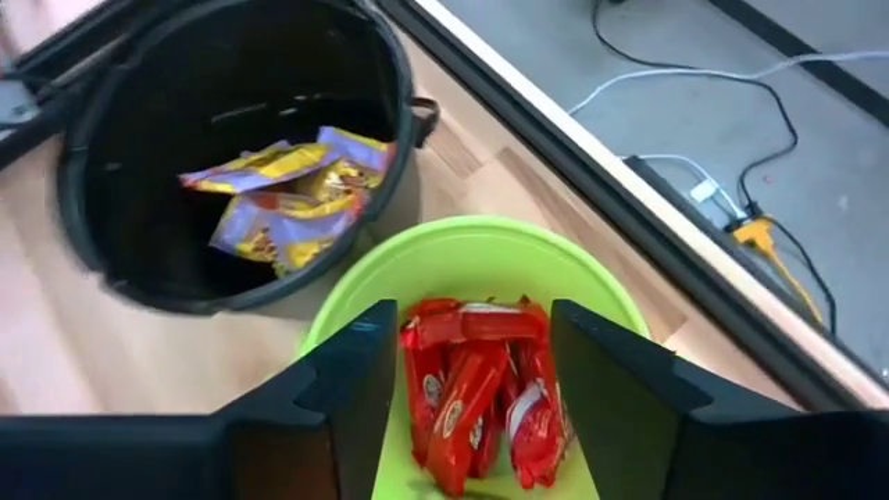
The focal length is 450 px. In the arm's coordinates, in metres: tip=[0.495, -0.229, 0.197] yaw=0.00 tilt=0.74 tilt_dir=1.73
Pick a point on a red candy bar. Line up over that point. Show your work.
Red candy bar: pixel (474, 382)
Where the gripper would land: (501, 379)
Offset right in the picture ≈ -0.015 m
Offset up in the picture ≈ -0.001 m
Picture right, in the arm's axes = (cos(yaw), sin(yaw)) = (cos(0.00), sin(0.00)) = (1.000, 0.000)
Picture up, in the arm's axes = (-sin(yaw), cos(yaw)) = (0.000, 1.000)
Move = offset right × picture right + offset up × picture up = -0.015 × (1.000, 0.000) + (-0.001) × (0.000, 1.000) = (-0.015, -0.001) m
Target = tip + move = (0.495, -0.229) + (-0.015, -0.001) = (0.480, -0.230) m
Length of the move = √((-0.015)² + (-0.001)²) = 0.015 m
Lined up to begin with (within 0.02 m)? 0.015 < 0.02, so yes
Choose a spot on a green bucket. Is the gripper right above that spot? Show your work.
Green bucket: pixel (474, 257)
Where the gripper would land: (501, 379)
Offset right in the picture ≈ -0.010 m
Offset up in the picture ≈ 0.056 m
Picture right, in the arm's axes = (cos(yaw), sin(yaw)) = (cos(0.00), sin(0.00)) = (1.000, 0.000)
Picture up, in the arm's axes = (-sin(yaw), cos(yaw)) = (0.000, 1.000)
Move = offset right × picture right + offset up × picture up = -0.010 × (1.000, 0.000) + 0.056 × (0.000, 1.000) = (-0.010, 0.056) m
Target = tip + move = (0.495, -0.229) + (-0.010, 0.056) = (0.485, -0.173) m
Length of the move = √((-0.010)² + 0.056²) = 0.057 m
Lined up (within 0.02 m)? 0.057 ≥ 0.02, so no
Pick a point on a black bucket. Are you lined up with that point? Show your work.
Black bucket: pixel (232, 74)
Where the gripper would land: (501, 379)
Offset right in the picture ≈ -0.156 m
Offset up in the picture ≈ 0.179 m
Picture right, in the arm's axes = (cos(yaw), sin(yaw)) = (cos(0.00), sin(0.00)) = (1.000, 0.000)
Picture up, in the arm's axes = (-sin(yaw), cos(yaw)) = (0.000, 1.000)
Move = offset right × picture right + offset up × picture up = -0.156 × (1.000, 0.000) + 0.179 × (0.000, 1.000) = (-0.156, 0.179) m
Target = tip + move = (0.495, -0.229) + (-0.156, 0.179) = (0.339, -0.050) m
Length of the move = √((-0.156)² + 0.179²) = 0.237 m
Lined up (within 0.02 m)? 0.237 ≥ 0.02, so no
